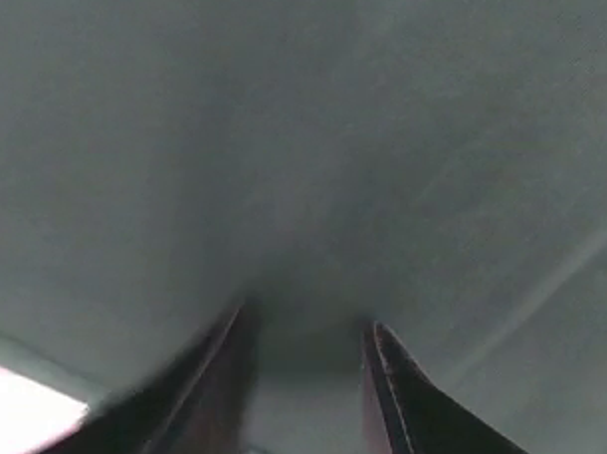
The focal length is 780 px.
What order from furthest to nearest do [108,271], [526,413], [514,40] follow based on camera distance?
[526,413]
[108,271]
[514,40]

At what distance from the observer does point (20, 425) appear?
0.538 ft

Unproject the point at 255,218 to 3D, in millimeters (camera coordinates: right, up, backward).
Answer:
(-8, 2, -137)

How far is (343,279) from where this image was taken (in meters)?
0.145

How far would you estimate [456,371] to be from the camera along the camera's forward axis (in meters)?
0.160

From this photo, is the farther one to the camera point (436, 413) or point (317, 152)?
point (317, 152)

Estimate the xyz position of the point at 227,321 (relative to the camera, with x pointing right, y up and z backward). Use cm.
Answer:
(-1.3, -1.7, -14.0)

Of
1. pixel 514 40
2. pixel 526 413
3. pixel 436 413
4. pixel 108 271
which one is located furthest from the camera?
pixel 526 413

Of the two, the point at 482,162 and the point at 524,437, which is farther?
the point at 524,437

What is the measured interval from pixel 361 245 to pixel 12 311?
0.217 ft

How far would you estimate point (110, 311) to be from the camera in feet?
0.484

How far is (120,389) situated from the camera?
6.27 inches

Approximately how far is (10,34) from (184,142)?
0.030 m

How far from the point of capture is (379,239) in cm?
14.0

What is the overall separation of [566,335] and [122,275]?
0.088 metres

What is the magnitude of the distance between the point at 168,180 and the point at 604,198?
3.01 inches

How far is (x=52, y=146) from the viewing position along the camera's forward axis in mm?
128

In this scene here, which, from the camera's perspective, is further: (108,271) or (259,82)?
(108,271)

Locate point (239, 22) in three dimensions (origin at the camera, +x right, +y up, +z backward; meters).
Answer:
(-0.009, 0.030, -0.117)

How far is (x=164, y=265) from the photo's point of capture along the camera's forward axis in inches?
5.60

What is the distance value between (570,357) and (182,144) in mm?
90

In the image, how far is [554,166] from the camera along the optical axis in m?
0.133
